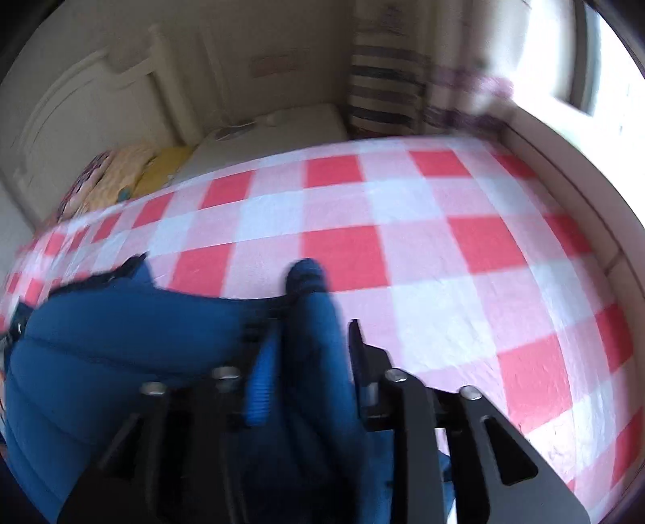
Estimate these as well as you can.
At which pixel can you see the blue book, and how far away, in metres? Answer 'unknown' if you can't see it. unknown
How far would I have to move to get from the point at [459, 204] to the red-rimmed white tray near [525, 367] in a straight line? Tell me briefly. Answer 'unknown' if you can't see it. unknown
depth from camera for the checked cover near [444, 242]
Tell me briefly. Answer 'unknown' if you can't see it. The estimated depth of the checked cover near [444, 242] from the camera is 0.16m.
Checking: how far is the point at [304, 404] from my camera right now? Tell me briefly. The point at [304, 404] lies at roughly 0.08m from the camera.
